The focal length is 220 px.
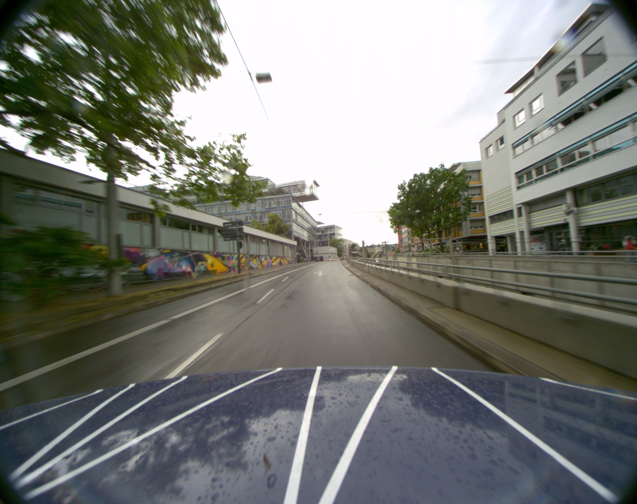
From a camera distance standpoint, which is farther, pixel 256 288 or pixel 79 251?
pixel 256 288

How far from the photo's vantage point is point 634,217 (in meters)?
16.2

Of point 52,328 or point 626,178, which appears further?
point 626,178

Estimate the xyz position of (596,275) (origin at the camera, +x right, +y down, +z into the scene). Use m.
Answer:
(11.44, 0.84, 9.24)

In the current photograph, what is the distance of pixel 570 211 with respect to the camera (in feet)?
65.2

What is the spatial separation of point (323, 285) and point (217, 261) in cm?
1356

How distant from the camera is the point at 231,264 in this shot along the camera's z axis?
23.5m

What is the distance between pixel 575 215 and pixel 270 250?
3365cm

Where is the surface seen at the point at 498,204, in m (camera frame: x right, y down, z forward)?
(24.20, -6.81, 30.29)

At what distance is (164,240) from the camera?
16088 millimetres

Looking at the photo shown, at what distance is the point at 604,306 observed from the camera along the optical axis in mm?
9005

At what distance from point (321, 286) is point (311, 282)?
1516 millimetres

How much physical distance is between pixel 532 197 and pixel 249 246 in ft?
103

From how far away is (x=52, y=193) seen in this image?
33.8 ft

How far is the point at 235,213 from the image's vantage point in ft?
212

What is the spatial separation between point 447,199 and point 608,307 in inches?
1424

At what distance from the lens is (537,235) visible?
2744 centimetres

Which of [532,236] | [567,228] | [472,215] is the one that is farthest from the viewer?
[472,215]

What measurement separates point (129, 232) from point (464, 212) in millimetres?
53288

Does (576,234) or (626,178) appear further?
(576,234)

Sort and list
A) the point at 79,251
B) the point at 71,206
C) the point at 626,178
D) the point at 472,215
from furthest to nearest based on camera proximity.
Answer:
1. the point at 472,215
2. the point at 626,178
3. the point at 71,206
4. the point at 79,251

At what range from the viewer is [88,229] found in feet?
38.4

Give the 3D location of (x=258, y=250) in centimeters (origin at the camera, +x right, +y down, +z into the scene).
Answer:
(-834, -48, 3049)
